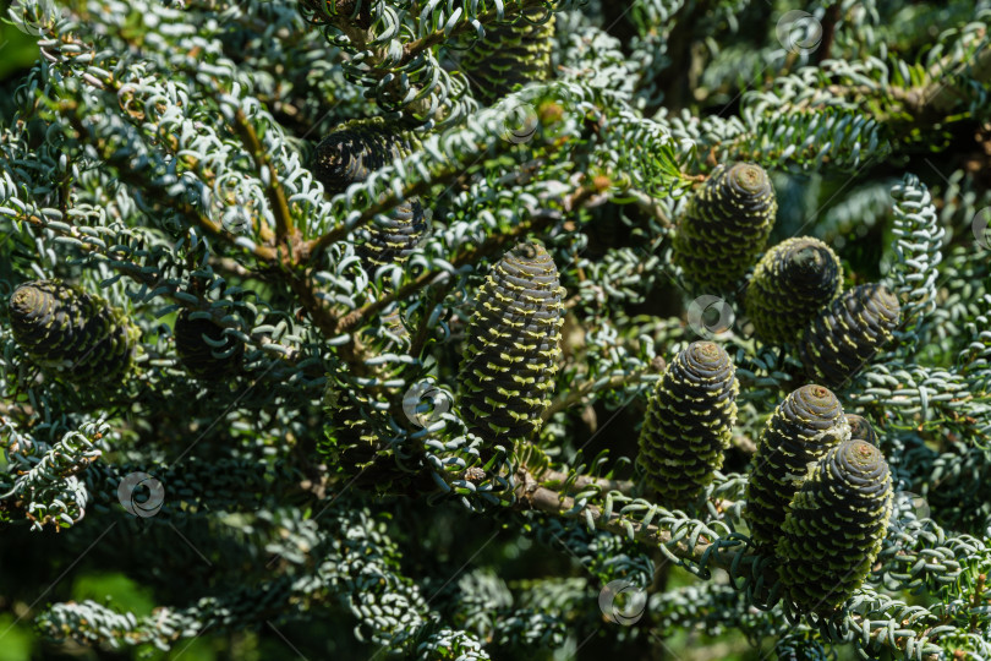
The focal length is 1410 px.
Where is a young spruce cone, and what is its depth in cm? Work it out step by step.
Location: (513, 345)
Edges: (496, 441), (532, 242)
Size in pixels = √((532 - 496)² + (441 - 242)²) = 202 px
Actual size ≈ 5.7 cm
Depth = focal length · actual size / size in pixels = 1410 · 5.7 / 202 = 39.8 cm
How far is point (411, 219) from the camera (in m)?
0.42
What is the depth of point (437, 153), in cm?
33.4
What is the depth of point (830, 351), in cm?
44.9
